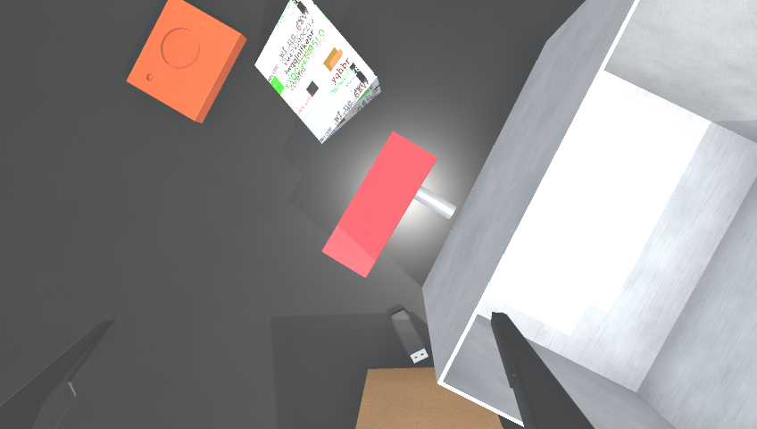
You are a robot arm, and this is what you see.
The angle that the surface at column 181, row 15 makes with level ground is 0°.
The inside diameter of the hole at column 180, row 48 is 0.035 m.
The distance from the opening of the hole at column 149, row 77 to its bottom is 0.004 m.
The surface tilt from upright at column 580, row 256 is 90°.
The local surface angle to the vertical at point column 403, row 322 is 89°.
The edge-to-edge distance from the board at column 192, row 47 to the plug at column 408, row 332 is 0.239 m.
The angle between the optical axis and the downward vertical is 5°.
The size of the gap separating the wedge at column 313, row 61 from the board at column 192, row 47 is 0.017 m.
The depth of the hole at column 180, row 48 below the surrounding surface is 0.003 m.
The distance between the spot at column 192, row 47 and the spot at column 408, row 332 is 0.309 m.
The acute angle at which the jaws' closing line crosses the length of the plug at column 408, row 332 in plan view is 64°.
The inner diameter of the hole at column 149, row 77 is 0.006 m.
